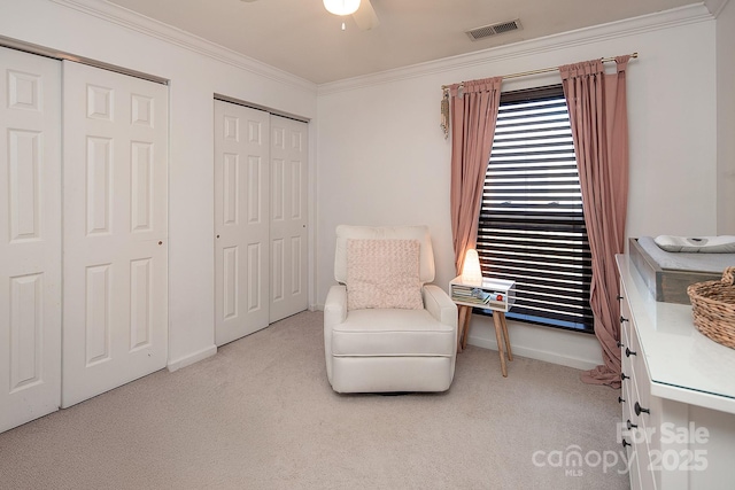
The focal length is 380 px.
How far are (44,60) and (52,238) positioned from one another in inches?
39.0

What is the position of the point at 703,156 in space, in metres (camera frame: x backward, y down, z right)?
(-2.35, -0.55, 2.09)

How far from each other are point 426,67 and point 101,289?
299cm

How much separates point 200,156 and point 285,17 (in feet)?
3.84

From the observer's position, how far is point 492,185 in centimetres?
304

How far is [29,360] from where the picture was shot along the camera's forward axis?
2.09 m

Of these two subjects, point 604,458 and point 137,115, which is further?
point 137,115

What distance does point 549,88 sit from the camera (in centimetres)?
277

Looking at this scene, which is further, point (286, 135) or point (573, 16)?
point (286, 135)

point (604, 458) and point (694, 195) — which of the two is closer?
point (604, 458)

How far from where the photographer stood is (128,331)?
2.51 meters

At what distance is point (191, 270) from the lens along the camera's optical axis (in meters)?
2.86

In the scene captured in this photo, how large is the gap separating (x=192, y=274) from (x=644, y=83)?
3.43m

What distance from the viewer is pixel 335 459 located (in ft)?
5.87

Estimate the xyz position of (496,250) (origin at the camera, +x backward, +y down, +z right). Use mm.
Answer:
(-3059, 47, 1048)

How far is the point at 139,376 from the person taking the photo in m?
2.58

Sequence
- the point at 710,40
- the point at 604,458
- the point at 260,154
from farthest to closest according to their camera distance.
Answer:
the point at 260,154 > the point at 710,40 > the point at 604,458

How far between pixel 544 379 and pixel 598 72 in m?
2.12

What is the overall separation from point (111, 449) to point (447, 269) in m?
2.59

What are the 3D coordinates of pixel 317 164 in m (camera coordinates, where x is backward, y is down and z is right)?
(-4.07, -0.87, -0.54)

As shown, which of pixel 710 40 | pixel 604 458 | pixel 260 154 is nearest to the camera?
pixel 604 458

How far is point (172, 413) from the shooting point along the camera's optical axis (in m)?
2.16

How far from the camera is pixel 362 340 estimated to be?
7.33ft
